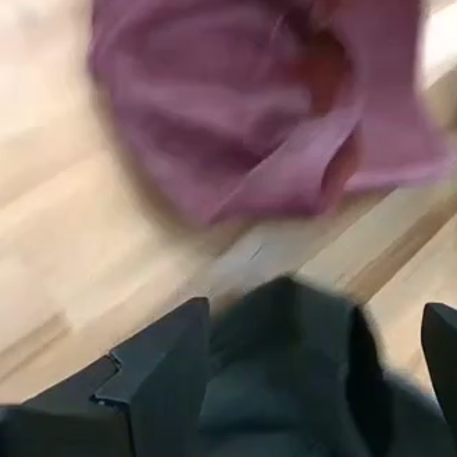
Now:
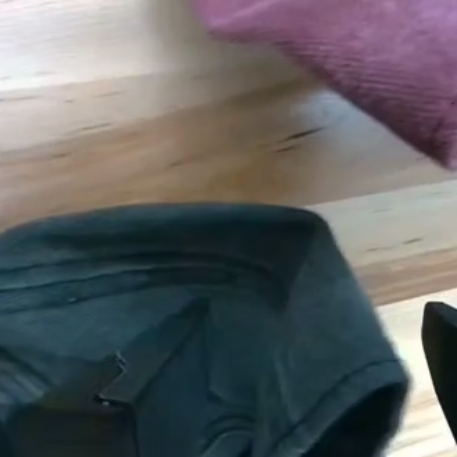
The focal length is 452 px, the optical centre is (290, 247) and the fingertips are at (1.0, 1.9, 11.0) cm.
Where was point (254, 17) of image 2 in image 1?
[223, 206]
